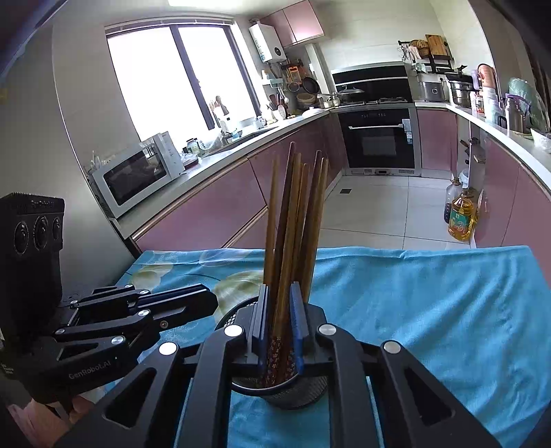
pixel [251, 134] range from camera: 5 feet
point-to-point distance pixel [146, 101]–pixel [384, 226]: 7 feet
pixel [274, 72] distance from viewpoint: 6 feet
